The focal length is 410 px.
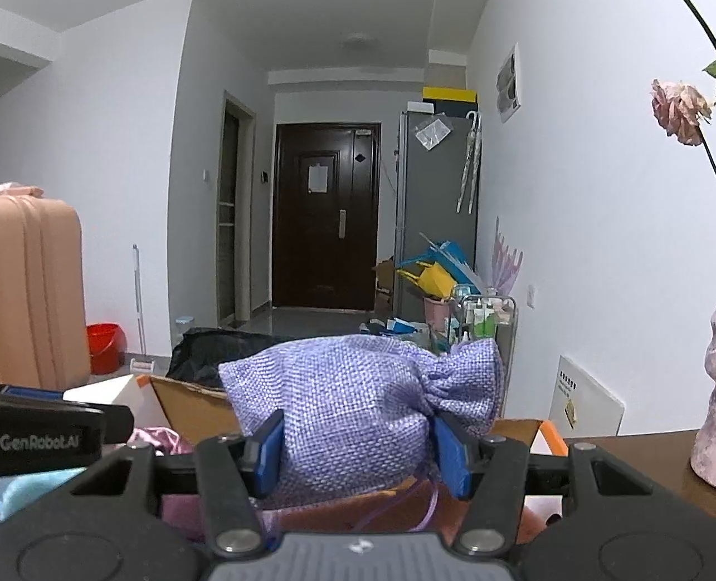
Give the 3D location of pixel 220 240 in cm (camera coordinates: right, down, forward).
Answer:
(-120.6, -45.4, 349.9)

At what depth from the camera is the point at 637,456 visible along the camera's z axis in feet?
1.05

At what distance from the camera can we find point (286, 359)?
0.464 ft

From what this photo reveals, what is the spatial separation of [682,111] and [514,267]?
163.0 centimetres

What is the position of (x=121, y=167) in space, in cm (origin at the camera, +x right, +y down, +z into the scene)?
(-157.9, -85.6, 237.9)

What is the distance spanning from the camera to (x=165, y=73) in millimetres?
2274

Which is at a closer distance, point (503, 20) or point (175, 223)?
point (503, 20)

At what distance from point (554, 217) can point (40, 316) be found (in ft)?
4.84

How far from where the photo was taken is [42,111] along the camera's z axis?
7.646 ft

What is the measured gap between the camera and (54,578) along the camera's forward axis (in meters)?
0.03

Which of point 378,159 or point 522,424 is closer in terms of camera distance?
point 522,424

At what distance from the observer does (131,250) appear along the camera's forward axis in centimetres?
246.6

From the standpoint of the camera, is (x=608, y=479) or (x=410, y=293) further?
(x=410, y=293)

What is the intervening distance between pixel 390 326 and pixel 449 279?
581 mm

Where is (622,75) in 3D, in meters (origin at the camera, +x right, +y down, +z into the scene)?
(0.668, -0.566, 0.796)

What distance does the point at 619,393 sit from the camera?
2.748ft

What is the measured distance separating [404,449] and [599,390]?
1.03 meters

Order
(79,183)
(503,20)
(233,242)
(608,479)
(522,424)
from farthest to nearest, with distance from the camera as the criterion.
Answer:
(233,242), (79,183), (503,20), (522,424), (608,479)

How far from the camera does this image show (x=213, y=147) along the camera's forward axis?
9.921 feet

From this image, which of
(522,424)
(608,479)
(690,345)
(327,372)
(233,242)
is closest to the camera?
(608,479)

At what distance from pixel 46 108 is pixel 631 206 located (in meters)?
3.65

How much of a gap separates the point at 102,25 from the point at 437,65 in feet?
9.15

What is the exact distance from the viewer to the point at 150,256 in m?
2.47
